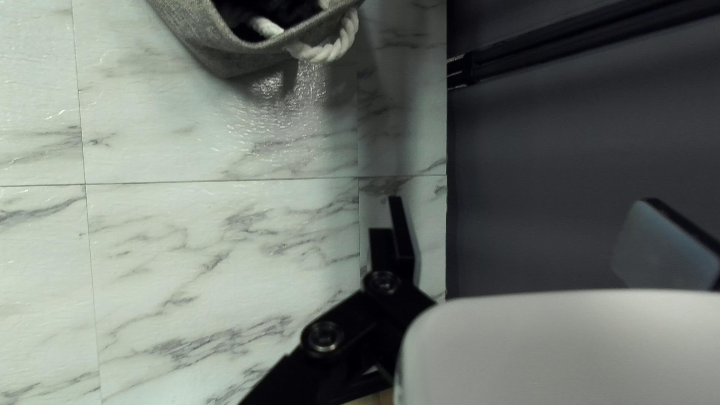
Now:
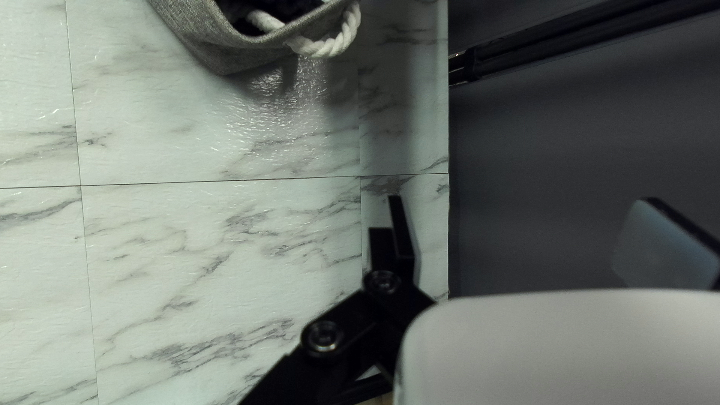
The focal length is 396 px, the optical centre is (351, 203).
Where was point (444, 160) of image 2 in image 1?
[442, 162]
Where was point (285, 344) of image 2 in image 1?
[284, 341]
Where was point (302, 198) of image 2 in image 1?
[301, 198]
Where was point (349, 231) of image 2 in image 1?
[347, 231]
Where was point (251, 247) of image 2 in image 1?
[250, 245]
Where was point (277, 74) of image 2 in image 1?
[277, 77]
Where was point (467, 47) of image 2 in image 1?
[465, 51]
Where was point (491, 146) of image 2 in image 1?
[489, 148]
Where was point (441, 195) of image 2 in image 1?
[438, 196]
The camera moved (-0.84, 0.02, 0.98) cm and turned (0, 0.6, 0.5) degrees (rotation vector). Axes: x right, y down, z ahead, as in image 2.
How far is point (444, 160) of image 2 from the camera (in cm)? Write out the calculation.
Same point in image 1: (442, 162)
Lens distortion: small
Corrected for the turn = (442, 162) rotated by (0, -0.6, -0.5) degrees = (437, 161)
Disparity in x = 437 − 444 = -7 px, too small to triangulate
Depth by eye ≈ 59.1 cm
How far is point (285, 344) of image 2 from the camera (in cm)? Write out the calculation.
Same point in image 1: (284, 341)
Lens distortion: small
Corrected for the turn = (284, 341) rotated by (0, -0.6, -0.5) degrees = (281, 342)
Disparity in x = 281 − 285 = -4 px, too small to triangulate
Depth by eye ≈ 48.2 cm
